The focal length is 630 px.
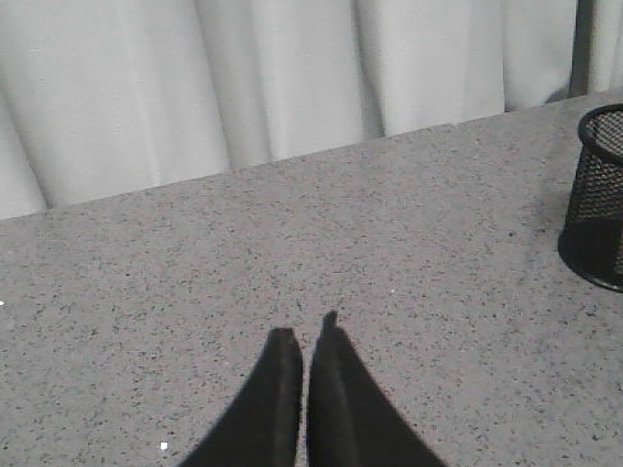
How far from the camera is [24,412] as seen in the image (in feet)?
1.20

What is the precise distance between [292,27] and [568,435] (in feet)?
1.17

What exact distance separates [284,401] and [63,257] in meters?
0.43

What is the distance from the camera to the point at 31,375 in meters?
0.39

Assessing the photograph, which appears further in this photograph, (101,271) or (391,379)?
(101,271)

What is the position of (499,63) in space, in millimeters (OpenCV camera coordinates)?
(181, -164, 600)

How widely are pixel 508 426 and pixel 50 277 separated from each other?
12.67 inches

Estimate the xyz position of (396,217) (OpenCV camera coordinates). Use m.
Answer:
(0.067, -0.013, 0.497)

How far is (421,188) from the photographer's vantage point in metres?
0.53

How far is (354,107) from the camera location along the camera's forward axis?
584mm

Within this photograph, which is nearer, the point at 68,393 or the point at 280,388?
the point at 280,388

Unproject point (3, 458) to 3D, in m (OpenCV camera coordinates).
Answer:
(-0.163, 0.119, 0.344)

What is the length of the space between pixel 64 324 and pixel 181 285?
0.08 metres

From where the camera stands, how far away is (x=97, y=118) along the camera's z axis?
51.3cm

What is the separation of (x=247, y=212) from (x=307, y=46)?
0.493ft

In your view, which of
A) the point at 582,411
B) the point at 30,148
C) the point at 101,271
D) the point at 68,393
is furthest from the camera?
the point at 30,148

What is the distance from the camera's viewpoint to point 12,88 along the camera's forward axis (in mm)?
494

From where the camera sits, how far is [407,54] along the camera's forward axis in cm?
56.3

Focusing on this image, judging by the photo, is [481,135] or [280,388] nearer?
[280,388]

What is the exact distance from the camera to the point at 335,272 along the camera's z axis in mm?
449

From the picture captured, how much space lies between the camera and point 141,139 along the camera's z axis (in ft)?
1.71

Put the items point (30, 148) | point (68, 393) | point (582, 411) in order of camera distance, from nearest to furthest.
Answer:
point (582, 411), point (68, 393), point (30, 148)

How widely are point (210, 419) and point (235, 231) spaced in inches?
6.72
